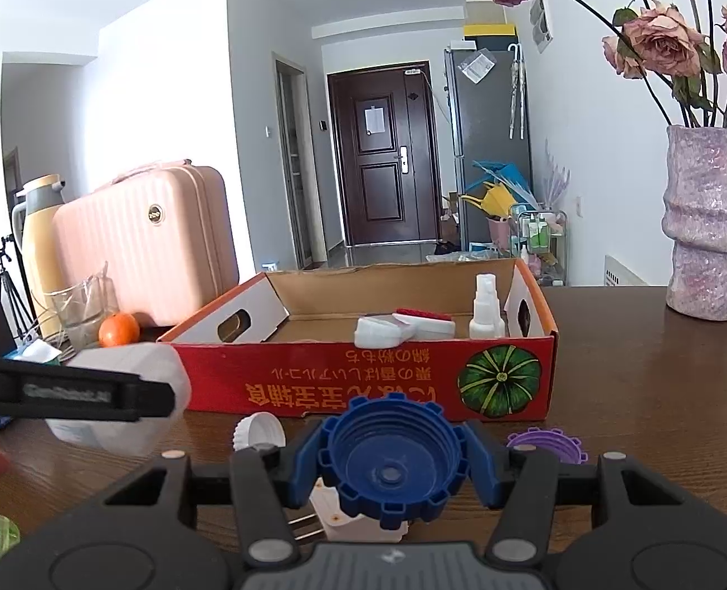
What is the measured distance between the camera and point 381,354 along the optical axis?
0.284m

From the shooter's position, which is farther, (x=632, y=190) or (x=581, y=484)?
(x=632, y=190)

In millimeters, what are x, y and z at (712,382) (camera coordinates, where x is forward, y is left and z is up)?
(271, -315, -72)

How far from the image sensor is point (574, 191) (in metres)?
1.691

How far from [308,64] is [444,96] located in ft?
5.023

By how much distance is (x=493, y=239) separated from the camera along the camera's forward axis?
268.7 cm

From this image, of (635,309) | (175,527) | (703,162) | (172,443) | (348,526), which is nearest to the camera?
(175,527)

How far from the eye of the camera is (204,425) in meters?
0.330

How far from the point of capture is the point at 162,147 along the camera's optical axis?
9.003 feet

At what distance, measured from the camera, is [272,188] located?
3.266 m

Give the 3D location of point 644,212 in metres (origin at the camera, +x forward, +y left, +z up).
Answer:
(0.978, -0.795, 0.256)

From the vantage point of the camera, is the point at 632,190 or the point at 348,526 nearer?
the point at 348,526

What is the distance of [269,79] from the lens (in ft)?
10.317

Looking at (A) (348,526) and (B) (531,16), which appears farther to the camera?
(B) (531,16)

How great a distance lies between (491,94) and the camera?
2618mm

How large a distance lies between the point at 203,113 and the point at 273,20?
51.37 inches

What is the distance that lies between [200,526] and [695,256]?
57.3 centimetres

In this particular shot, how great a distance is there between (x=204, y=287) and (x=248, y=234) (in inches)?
94.88

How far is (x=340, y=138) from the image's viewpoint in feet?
15.237

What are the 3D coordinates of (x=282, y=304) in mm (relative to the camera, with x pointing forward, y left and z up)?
(550, 109, -11)

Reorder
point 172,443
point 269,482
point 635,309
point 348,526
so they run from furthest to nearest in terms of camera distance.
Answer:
1. point 635,309
2. point 172,443
3. point 348,526
4. point 269,482

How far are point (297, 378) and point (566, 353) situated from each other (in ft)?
0.841

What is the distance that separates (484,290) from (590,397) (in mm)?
127
